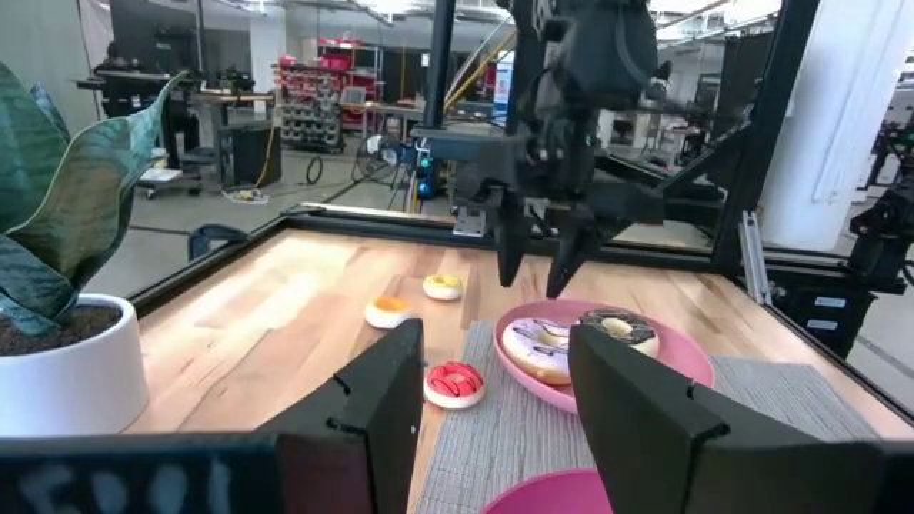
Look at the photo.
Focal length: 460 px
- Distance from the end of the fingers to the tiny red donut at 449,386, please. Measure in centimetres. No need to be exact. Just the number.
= 28
